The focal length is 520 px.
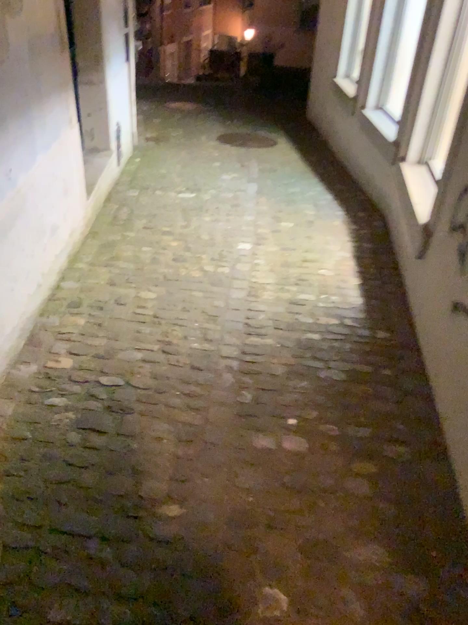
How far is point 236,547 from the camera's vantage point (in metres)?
1.36

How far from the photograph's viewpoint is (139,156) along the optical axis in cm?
476

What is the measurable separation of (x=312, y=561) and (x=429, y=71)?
2979mm

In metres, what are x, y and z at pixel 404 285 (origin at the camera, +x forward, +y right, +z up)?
(2.74, 0.91, 0.11)

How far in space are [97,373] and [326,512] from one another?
3.23 ft

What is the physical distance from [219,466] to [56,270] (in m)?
1.38

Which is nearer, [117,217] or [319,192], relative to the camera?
[117,217]

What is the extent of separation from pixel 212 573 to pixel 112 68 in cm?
372

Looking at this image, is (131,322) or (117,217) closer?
(131,322)

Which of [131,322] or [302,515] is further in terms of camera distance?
[131,322]

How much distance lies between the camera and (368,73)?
180 inches

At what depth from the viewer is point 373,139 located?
4340mm

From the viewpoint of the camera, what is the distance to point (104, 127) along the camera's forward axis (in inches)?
156

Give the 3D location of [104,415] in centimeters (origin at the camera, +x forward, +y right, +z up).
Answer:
(177, -44, -37)

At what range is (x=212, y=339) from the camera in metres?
2.23

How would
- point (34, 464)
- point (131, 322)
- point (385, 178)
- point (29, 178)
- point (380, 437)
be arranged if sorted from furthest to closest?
point (385, 178) > point (131, 322) > point (29, 178) > point (380, 437) > point (34, 464)

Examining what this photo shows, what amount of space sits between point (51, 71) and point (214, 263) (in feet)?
4.05

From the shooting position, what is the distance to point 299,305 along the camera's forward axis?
2.53 m

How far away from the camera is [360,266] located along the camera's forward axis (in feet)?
9.67

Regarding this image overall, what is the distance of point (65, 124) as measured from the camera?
2555mm

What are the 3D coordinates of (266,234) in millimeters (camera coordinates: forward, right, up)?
(3326, 210, 459)

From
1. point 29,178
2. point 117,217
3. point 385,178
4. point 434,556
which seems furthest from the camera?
point 385,178

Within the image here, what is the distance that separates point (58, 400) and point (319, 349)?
1064 millimetres
